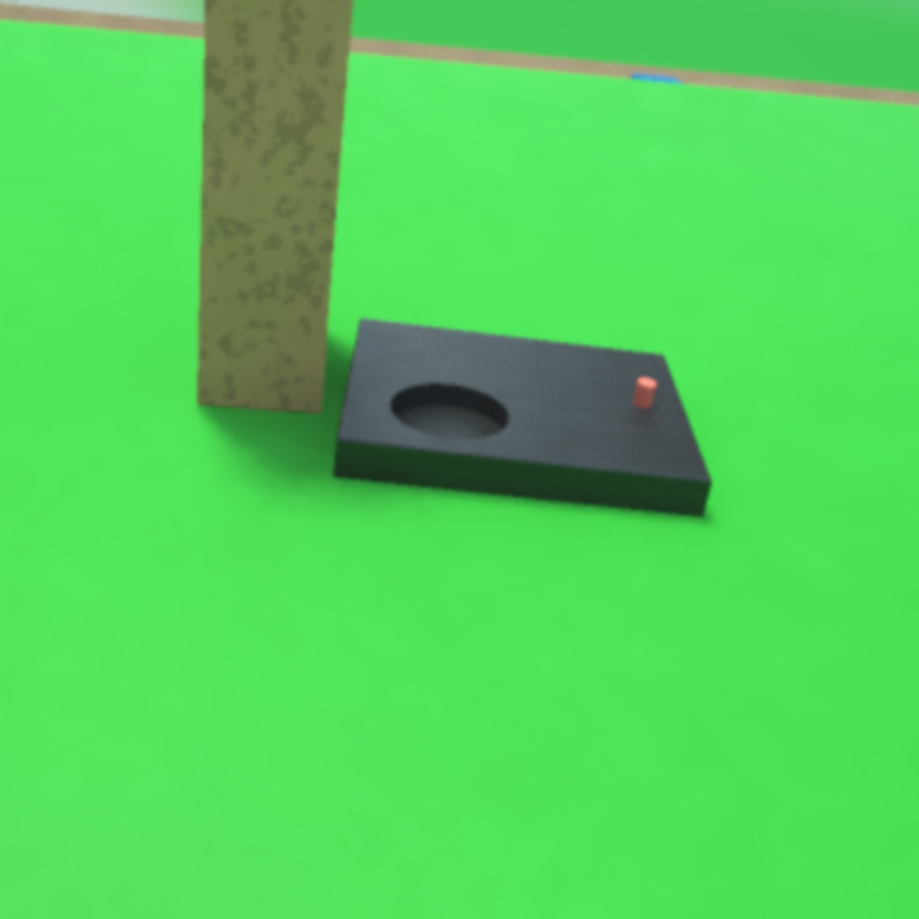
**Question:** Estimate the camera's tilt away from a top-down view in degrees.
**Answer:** 61

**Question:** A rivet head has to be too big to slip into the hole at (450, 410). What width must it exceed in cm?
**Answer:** 3.1

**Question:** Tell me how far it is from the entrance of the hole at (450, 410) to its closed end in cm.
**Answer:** 0.6

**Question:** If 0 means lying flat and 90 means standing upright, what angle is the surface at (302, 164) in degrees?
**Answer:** 90

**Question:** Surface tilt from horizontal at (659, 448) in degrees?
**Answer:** 0

